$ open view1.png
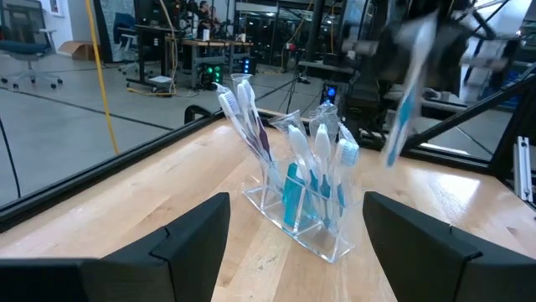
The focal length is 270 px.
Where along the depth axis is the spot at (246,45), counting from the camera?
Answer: 3.71 meters
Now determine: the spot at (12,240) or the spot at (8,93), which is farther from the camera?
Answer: the spot at (8,93)
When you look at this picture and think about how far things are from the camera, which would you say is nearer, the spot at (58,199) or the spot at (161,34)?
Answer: the spot at (58,199)
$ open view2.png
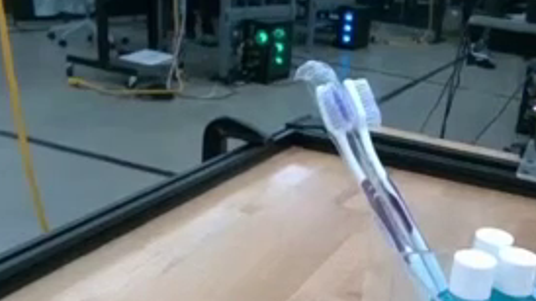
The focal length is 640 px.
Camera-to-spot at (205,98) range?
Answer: 3.83 meters
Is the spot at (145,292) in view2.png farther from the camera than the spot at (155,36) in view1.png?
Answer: nope
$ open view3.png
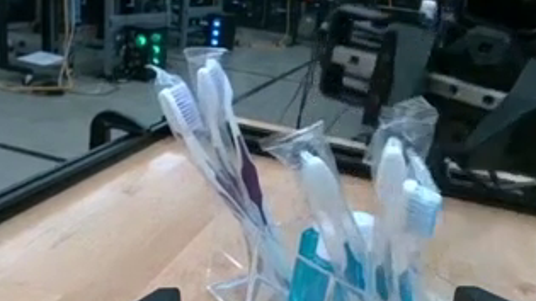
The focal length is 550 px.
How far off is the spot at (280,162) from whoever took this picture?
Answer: 0.70 meters
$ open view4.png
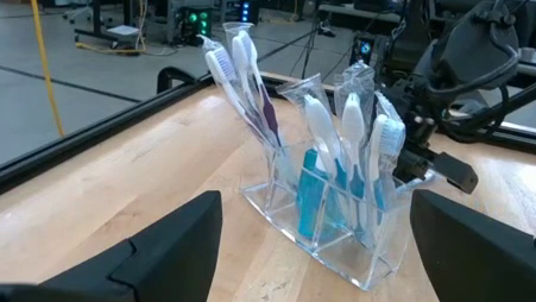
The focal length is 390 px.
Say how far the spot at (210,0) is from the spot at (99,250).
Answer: 3.78 meters
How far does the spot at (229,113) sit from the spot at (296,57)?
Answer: 2.67 meters
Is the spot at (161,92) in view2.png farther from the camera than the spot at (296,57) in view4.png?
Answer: yep
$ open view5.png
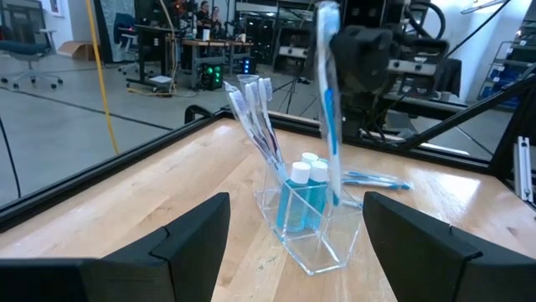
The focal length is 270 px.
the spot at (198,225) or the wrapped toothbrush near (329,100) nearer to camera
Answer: the spot at (198,225)
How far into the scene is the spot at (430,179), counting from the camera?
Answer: 0.56 meters
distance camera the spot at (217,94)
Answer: 3.82 meters
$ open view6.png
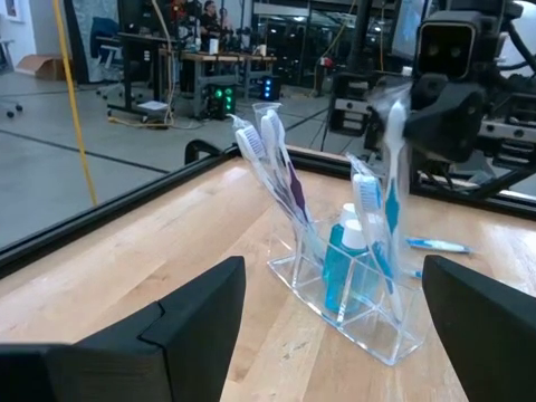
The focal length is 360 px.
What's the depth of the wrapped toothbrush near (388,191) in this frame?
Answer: 0.25 meters
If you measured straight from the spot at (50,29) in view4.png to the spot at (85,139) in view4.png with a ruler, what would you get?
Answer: 4.22 meters
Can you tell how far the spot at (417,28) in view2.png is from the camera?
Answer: 4.25 meters
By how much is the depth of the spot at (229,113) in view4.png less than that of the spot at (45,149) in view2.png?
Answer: 2.26 meters
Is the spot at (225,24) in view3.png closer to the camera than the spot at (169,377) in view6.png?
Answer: nope
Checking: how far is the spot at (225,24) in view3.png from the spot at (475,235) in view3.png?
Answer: 3.83 meters
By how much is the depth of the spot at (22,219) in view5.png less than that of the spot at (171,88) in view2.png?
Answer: 3.54 meters
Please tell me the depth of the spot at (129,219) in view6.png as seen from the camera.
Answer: 0.49 meters
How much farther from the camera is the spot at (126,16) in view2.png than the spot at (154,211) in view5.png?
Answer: 3.83 meters
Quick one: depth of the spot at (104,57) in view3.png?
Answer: 3.73 meters
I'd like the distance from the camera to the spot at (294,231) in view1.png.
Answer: 0.36 meters
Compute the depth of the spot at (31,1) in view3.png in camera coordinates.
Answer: 3.75 meters
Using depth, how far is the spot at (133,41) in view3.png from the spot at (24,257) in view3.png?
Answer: 3.56 meters
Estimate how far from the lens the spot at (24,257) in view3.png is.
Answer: 0.43 meters
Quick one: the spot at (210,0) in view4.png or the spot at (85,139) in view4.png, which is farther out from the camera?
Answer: the spot at (210,0) in view4.png
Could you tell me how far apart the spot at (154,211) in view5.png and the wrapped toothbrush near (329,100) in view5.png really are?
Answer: 0.27 meters
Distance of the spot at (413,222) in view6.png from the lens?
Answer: 0.55 meters
